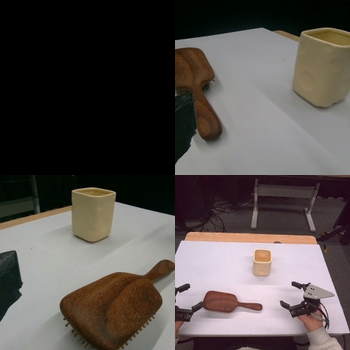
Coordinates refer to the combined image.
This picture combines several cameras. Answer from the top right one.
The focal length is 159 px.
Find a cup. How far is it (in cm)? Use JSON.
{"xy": [329, 65], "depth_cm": 21.8}
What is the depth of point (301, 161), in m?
0.19
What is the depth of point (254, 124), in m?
0.23
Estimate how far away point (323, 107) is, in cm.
26.8
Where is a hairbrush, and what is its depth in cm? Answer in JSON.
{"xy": [190, 73], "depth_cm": 27.1}
